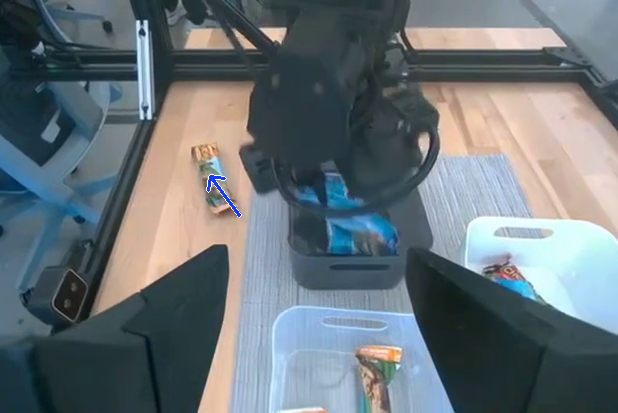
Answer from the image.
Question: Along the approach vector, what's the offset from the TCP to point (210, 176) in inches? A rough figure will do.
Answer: 15 inches

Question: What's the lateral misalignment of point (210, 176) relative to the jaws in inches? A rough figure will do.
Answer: 4 inches left

